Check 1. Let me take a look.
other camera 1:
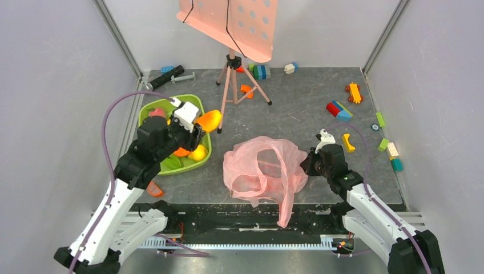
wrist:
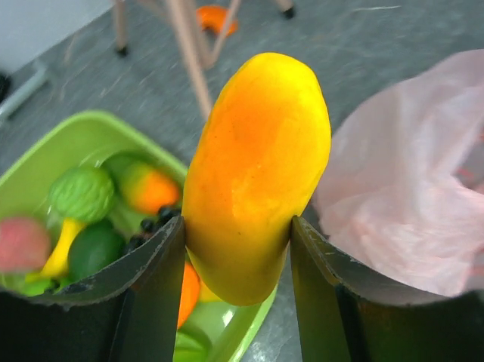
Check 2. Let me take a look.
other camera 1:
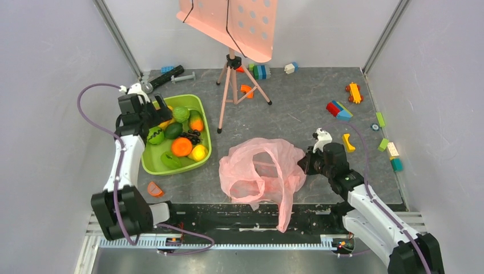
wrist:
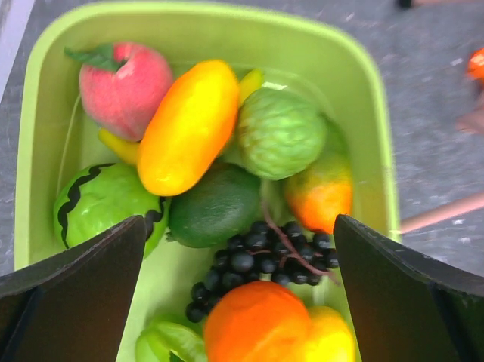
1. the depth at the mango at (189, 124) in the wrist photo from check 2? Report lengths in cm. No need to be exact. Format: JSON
{"value_cm": 22}
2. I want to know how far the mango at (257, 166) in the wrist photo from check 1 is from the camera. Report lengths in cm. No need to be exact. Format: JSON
{"value_cm": 12}
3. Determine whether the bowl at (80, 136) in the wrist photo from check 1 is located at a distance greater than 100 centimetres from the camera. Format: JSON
{"value": false}
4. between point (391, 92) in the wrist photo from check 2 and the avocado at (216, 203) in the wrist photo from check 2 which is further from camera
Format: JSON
{"value": "point (391, 92) in the wrist photo from check 2"}
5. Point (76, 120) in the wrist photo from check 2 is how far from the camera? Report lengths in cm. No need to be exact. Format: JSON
{"value_cm": 27}
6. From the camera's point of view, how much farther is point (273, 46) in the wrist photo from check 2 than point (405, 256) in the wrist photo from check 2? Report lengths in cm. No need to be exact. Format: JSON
{"value_cm": 20}
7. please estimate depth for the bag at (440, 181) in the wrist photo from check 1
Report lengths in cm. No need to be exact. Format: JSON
{"value_cm": 25}
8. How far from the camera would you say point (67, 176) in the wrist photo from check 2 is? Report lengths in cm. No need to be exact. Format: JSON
{"value_cm": 26}
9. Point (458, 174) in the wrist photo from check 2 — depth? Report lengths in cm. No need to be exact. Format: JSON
{"value_cm": 40}
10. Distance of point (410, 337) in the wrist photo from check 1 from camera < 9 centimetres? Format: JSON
{"value": true}
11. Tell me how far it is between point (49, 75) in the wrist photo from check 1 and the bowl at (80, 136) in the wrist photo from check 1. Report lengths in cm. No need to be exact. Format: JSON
{"value_cm": 18}
